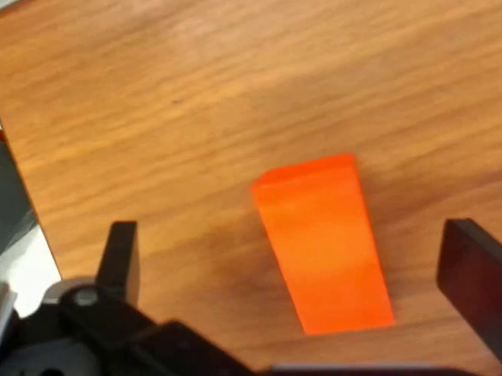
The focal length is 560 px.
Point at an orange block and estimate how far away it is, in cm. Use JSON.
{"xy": [307, 194], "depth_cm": 16.4}
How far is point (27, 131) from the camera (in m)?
0.215
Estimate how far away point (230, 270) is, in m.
0.204
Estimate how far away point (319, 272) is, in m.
0.171
